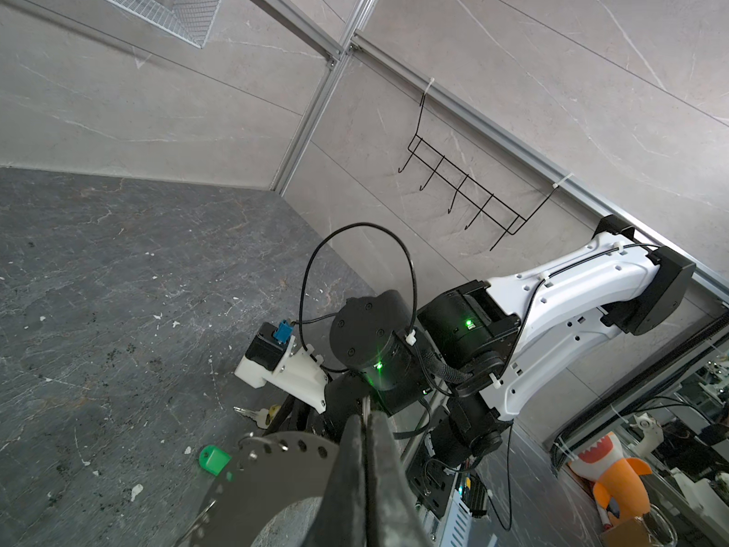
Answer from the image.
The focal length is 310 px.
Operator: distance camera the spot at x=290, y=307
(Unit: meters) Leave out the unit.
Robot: 0.610
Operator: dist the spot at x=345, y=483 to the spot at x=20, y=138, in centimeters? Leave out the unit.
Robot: 72.3
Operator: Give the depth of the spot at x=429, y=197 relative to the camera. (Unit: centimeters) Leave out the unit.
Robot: 80.5
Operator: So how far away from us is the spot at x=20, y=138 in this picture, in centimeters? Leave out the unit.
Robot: 48.4
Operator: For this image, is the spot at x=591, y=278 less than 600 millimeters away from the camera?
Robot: Yes
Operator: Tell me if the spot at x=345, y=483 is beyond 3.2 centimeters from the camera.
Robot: Yes
